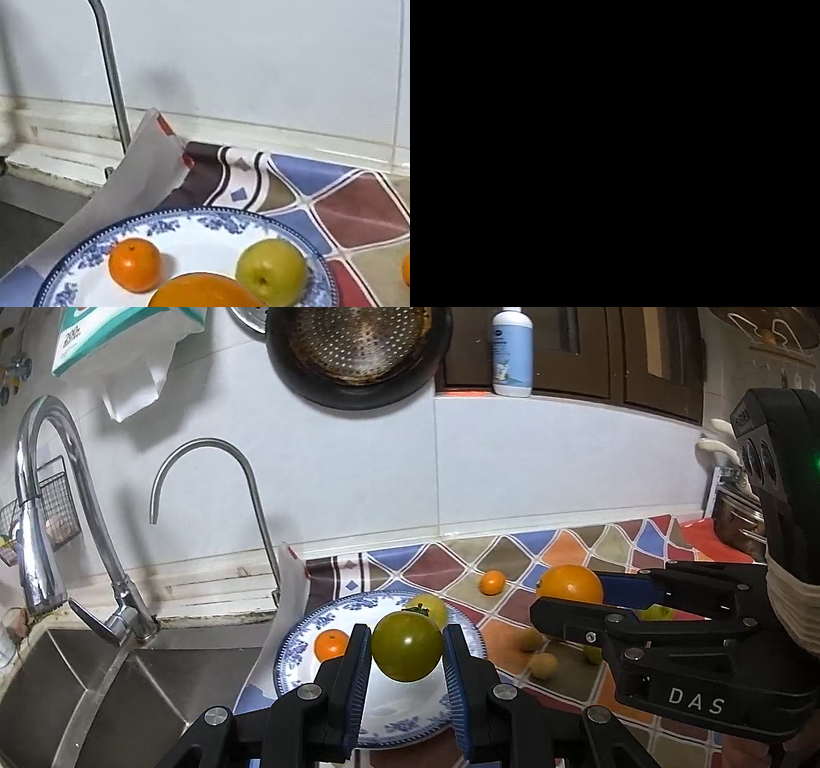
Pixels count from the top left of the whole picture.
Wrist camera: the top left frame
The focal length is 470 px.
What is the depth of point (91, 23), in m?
0.489
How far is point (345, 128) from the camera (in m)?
0.405
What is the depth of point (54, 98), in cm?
58.3
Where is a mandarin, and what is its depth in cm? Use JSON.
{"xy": [135, 265], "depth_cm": 33.5}
